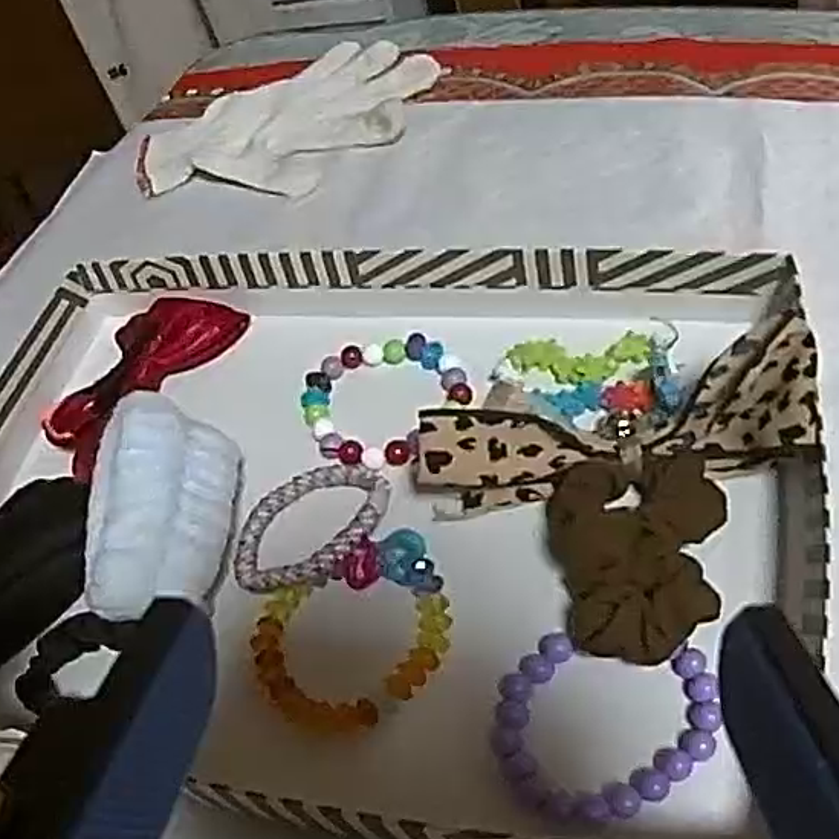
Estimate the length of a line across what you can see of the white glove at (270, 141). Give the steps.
Actual size ~ 19.1 cm
Opposite edges: (152, 195), (439, 66)
Size in the image = sqrt((439 - 152)**2 + (195 - 66)**2) = 315 px
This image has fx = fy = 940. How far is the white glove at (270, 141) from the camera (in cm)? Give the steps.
Distance from the camera = focal length * actual size / size in the image = 940 * 19.1 / 315 = 57.0 cm
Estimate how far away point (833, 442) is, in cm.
32.6
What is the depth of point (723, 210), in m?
0.428
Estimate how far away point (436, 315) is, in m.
0.402
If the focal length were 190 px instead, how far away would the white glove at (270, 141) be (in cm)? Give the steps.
Distance from the camera = focal length * actual size / size in the image = 190 * 19.1 / 315 = 11.5 cm
